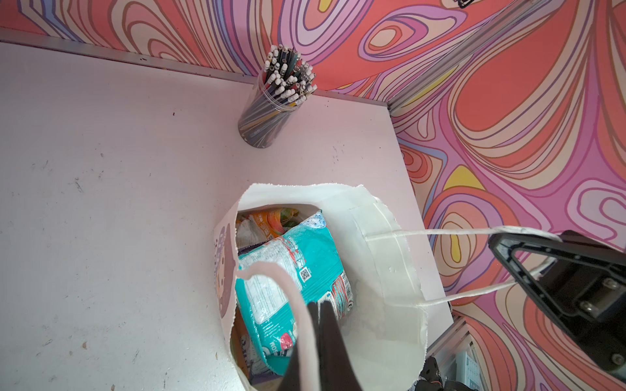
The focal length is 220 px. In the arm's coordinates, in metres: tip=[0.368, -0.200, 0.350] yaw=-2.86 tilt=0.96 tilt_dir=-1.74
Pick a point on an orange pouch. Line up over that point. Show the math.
Orange pouch: pixel (271, 220)
Spot straight below the gripper: (234, 299)
Offset right in the picture ≈ 0.049 m
Offset up in the picture ≈ 0.087 m
Picture right, in the arm's axes = (cos(yaw), sin(yaw)) = (cos(-2.86), sin(-2.86)) = (-0.961, -0.278)
Picture up, in the arm's axes = (-sin(yaw), cos(yaw)) = (0.278, -0.961)
Move = offset right · picture right + offset up · picture up = 0.049 · (-0.961, -0.278) + 0.087 · (0.278, -0.961) = (-0.023, -0.097) m
Target = tip + move = (0.368, -0.200) + (-0.023, -0.097) = (0.345, -0.297) m
Distance to move = √((-0.023)² + (-0.097)²) = 0.100 m
Lined up already (within 0.02 m)? 0.100 ≥ 0.02, so no
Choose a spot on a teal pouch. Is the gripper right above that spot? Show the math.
Teal pouch: pixel (290, 268)
Spot straight below the gripper: (234, 299)
Offset right in the picture ≈ 0.056 m
Offset up in the picture ≈ 0.028 m
Picture right, in the arm's axes = (cos(yaw), sin(yaw)) = (cos(-2.86), sin(-2.86)) = (-0.961, -0.278)
Picture up, in the arm's axes = (-sin(yaw), cos(yaw)) = (0.278, -0.961)
Move = offset right · picture right + offset up · picture up = 0.056 · (-0.961, -0.278) + 0.028 · (0.278, -0.961) = (-0.046, -0.042) m
Target = tip + move = (0.368, -0.200) + (-0.046, -0.042) = (0.322, -0.242) m
Distance to move = √((-0.046)² + (-0.042)²) = 0.062 m
Lined up (within 0.02 m)? 0.062 ≥ 0.02, so no
